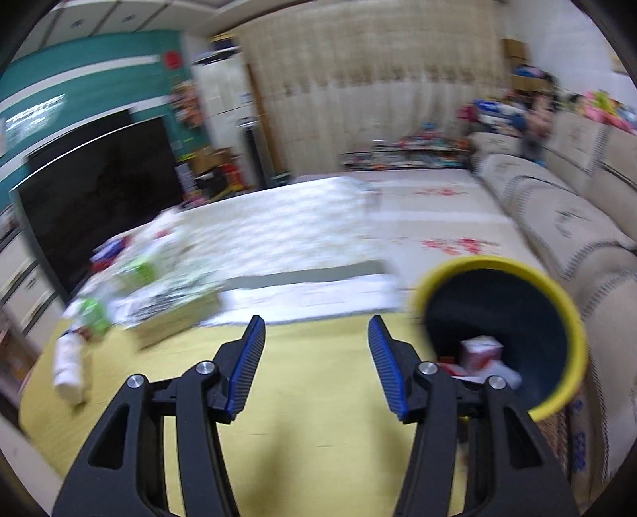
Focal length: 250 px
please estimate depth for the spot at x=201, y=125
6.9 feet
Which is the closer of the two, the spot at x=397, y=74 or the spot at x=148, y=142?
the spot at x=148, y=142
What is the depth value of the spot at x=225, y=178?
6.8 feet
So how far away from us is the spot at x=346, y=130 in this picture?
8.0 feet
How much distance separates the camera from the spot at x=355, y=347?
0.6 feet
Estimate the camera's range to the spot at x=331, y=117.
7.8 feet
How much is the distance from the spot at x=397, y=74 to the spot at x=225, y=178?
6.8 feet
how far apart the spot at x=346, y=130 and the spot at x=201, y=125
5.2 feet
